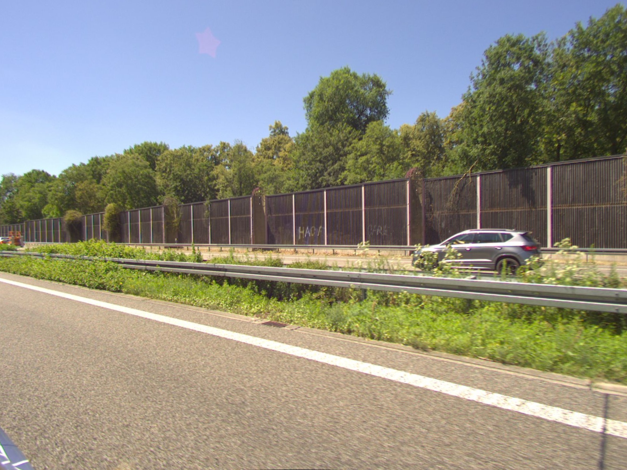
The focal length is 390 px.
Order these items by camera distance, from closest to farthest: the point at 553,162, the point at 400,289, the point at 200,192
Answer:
the point at 400,289 < the point at 553,162 < the point at 200,192

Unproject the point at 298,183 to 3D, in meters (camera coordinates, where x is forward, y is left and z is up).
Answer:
(50.02, 2.04, 6.47)

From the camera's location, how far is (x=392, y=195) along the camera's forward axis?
28380 mm

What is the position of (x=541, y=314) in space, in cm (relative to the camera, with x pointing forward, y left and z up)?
(585, -334, -113)

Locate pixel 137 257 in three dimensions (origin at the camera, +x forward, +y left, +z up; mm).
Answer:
(12861, 5889, -718)

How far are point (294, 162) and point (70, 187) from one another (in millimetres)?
51530

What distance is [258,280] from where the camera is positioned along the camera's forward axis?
935 centimetres

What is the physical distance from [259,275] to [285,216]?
1099 inches

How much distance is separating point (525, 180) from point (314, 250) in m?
17.0

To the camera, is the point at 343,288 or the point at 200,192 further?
the point at 200,192

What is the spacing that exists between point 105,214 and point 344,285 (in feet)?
195

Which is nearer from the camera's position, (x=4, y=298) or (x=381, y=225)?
(x=4, y=298)

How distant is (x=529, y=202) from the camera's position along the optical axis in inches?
930

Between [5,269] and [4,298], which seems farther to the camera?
[5,269]

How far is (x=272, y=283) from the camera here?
9216 mm

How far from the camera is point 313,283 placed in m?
8.07

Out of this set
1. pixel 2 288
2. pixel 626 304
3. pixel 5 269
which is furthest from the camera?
pixel 5 269

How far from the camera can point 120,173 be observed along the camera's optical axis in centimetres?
5776

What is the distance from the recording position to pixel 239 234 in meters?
39.1

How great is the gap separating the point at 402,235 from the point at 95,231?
178 feet

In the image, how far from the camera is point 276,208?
3748 centimetres

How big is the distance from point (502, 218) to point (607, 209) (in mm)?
5224

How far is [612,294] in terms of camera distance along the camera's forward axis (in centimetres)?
508
